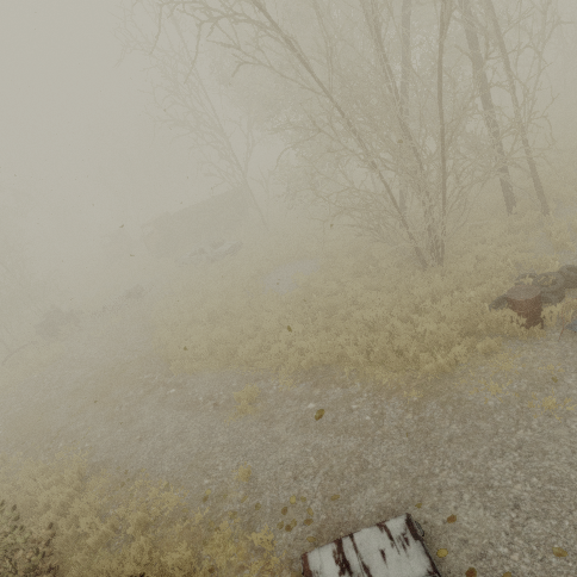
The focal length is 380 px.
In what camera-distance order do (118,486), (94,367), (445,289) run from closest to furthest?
(118,486)
(445,289)
(94,367)

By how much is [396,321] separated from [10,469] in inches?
472

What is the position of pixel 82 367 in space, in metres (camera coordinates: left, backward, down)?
(8.86, -15.84, 3.44)

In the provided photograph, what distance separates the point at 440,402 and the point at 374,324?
3205mm

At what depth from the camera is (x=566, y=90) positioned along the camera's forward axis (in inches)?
931

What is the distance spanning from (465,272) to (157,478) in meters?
9.65

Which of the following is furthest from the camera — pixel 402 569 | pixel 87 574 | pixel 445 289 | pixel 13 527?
pixel 445 289

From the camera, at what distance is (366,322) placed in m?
9.96

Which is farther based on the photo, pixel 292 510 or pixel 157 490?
pixel 157 490

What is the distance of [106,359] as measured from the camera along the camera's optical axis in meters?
15.7

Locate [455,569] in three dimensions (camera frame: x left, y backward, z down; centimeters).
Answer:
(-213, -475, 360)

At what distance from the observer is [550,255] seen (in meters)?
10.2

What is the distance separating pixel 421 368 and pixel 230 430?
183 inches

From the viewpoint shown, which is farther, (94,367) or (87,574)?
(94,367)

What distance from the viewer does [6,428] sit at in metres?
13.4

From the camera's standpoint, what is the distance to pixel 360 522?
587cm

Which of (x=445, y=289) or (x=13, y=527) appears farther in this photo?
(x=445, y=289)

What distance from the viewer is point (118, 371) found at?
1419cm

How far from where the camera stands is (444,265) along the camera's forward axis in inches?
457

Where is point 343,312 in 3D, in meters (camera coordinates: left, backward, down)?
(-1.61, -11.30, 0.75)

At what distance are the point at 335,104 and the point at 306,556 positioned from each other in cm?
922

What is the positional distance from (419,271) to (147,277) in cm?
1962
